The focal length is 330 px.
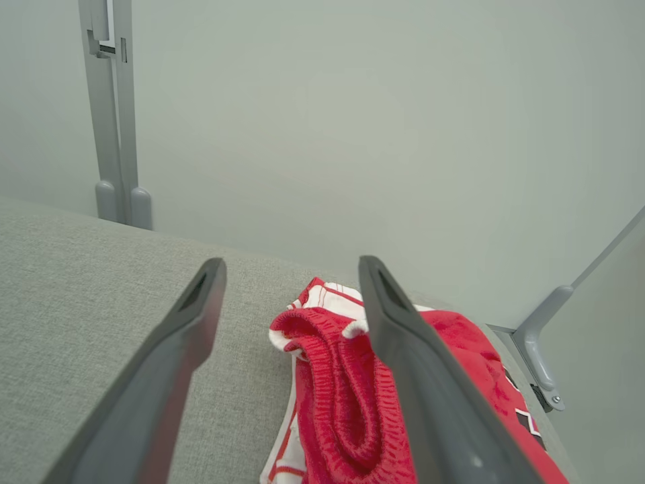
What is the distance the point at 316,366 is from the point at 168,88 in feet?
1.705

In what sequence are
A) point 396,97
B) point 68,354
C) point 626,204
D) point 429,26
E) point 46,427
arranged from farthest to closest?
1. point 626,204
2. point 396,97
3. point 429,26
4. point 68,354
5. point 46,427

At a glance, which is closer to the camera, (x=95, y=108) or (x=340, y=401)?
(x=340, y=401)

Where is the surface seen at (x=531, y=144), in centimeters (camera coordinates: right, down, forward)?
(36.0, -17.0, 61.5)

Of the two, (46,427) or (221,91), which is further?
(221,91)

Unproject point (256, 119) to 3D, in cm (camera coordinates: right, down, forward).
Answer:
(-11.2, -21.0, 55.7)

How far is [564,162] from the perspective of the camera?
25.10 inches

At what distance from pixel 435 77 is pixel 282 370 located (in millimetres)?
501

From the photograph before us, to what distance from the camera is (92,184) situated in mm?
608

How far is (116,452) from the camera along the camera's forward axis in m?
0.050

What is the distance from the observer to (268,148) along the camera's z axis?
0.587 meters

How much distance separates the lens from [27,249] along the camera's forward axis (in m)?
0.267

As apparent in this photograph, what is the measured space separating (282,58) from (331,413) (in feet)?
1.641

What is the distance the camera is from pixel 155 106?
1.748ft

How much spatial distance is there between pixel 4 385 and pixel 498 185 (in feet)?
2.413

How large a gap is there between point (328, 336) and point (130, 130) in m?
0.553

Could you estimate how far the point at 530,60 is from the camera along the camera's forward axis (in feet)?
1.758

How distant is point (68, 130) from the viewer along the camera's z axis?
21.47 inches

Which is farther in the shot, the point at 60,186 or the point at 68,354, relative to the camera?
the point at 60,186

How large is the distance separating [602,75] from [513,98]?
0.135 meters

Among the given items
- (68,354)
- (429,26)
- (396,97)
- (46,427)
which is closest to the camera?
(46,427)

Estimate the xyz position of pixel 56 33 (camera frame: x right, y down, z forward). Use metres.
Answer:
(-0.417, -0.330, 0.457)

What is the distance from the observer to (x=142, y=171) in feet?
1.968
